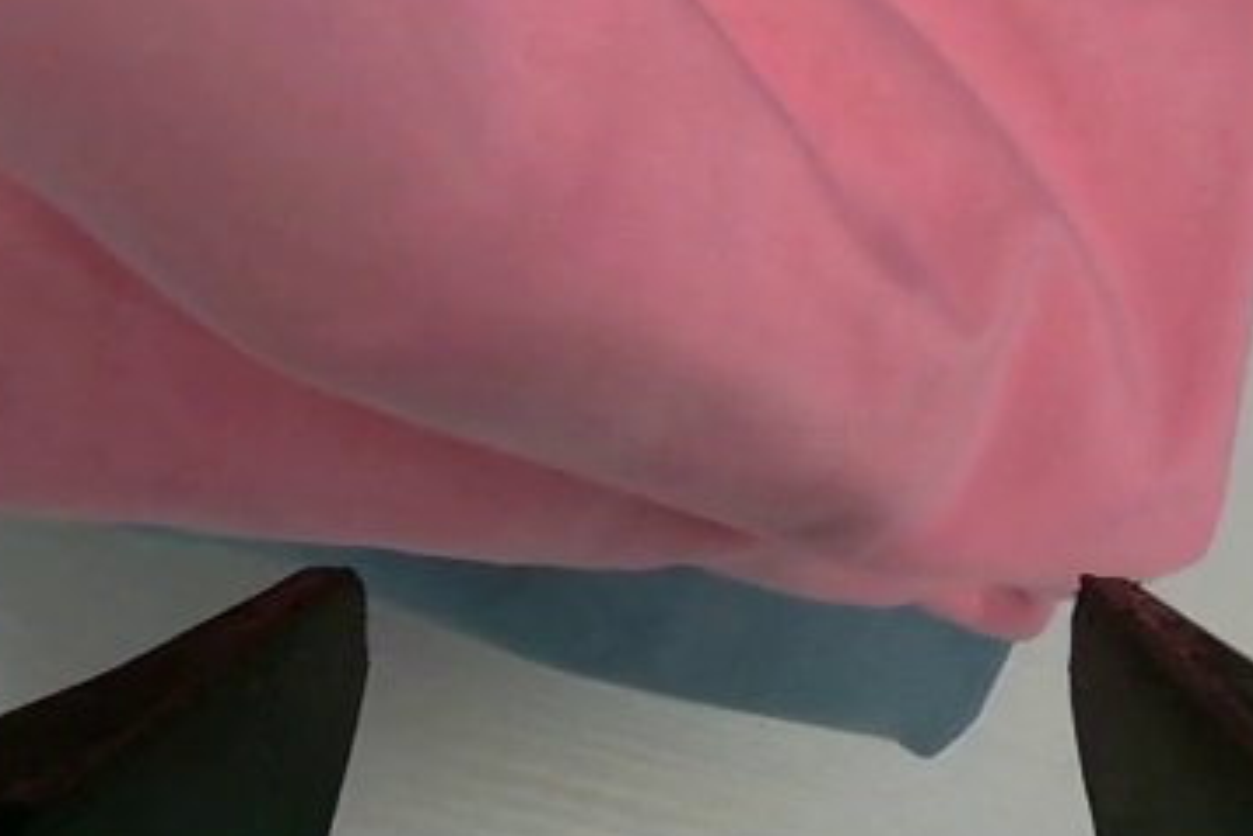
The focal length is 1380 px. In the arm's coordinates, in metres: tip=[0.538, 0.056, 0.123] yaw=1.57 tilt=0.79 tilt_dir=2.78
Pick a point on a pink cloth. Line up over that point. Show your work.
Pink cloth: pixel (502, 78)
Spot straight below the gripper: (615, 520)
Error right in the image ~ -0.021 m
Error up in the image ~ 0.055 m
Image right, in the arm's axes = (cos(yaw), sin(yaw)) = (cos(1.57), sin(1.57)) = (0.001, 1.000)
Image up, in the arm's axes = (-sin(yaw), cos(yaw)) = (-1.000, 0.001)
Move = error right * image right + error up * image up = -0.021 * (0.001, 1.000) + 0.055 * (-1.000, 0.001) = (-0.055, -0.021) m
New position = tip + move = (0.538, 0.056) + (-0.055, -0.021) = (0.483, 0.035) m
Distance to move = sqrt((-0.055)**2 + (-0.021)**2) = 0.059 m
Lined up before moving (within 0.02 m)? 0.059 >= 0.02, so no
